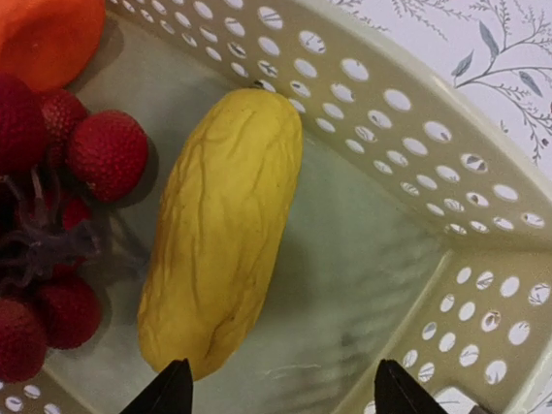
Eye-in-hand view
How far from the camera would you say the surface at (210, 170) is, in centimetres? The surface at (210, 170) sits about 10.4 cm away.
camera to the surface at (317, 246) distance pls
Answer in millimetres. It's roughly 149 mm from the lens.
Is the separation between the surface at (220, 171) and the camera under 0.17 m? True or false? true
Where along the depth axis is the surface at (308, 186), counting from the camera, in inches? About 6.0 in from the camera.
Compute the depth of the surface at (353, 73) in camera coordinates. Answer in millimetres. It's about 90 mm away.
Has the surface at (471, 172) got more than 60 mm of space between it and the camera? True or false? true
